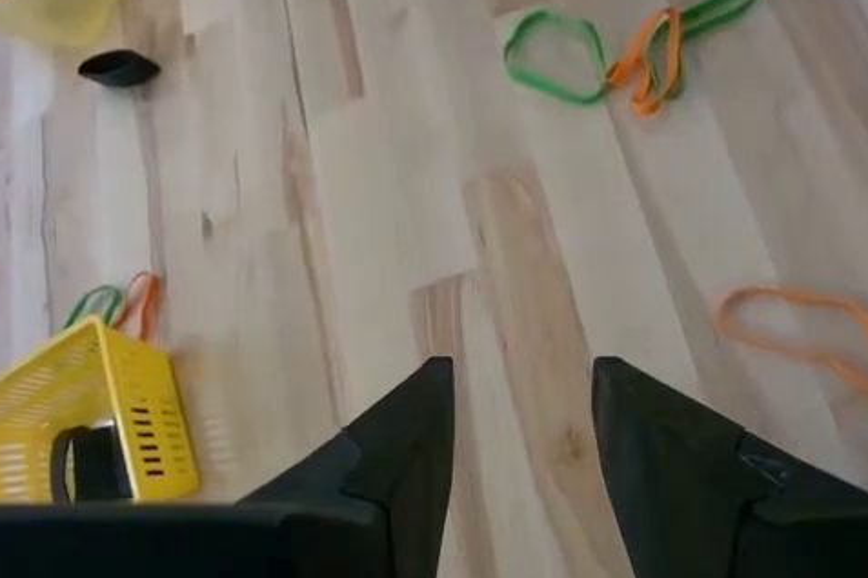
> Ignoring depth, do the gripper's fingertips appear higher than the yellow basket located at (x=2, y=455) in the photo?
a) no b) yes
b) yes
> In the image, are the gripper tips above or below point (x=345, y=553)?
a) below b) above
b) above
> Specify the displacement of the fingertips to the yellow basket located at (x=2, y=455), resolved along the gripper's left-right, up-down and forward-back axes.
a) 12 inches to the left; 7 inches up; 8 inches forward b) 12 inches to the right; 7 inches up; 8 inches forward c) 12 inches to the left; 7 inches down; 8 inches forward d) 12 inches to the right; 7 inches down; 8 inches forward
c) 12 inches to the left; 7 inches down; 8 inches forward
